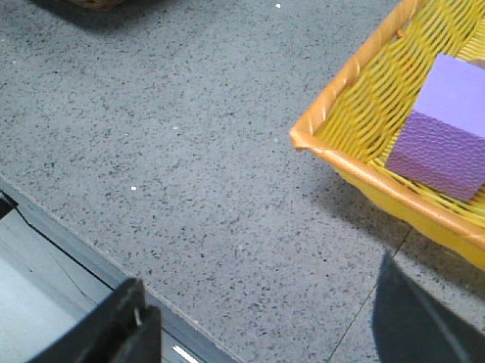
If the robot turns its camera a little to the right, does the purple sponge block seen at [458, 134] move toward the middle of the view?
a: yes
b: no

a

If you cut the photo in half but wanted to keep the part of the yellow basket seen at [466, 12], which half would you throw away, left or right?
a: left
b: right

a

